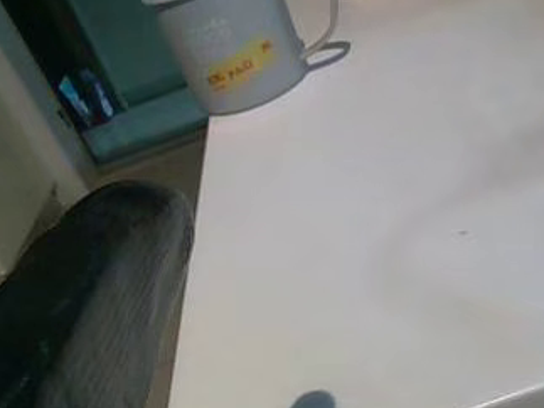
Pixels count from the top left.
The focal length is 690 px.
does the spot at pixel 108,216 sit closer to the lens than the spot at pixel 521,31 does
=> Yes
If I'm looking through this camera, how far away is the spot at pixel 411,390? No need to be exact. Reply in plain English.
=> The spot at pixel 411,390 has a depth from the camera of 18 centimeters.
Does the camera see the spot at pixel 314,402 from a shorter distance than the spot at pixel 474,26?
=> Yes
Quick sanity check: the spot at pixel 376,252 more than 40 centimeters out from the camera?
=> No
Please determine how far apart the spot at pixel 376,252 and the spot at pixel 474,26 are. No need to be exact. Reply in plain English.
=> The spot at pixel 474,26 lies at a distance from the spot at pixel 376,252 of about 21 centimeters.
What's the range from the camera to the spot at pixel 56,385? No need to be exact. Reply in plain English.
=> From the lens, the spot at pixel 56,385 is about 7 centimeters away.
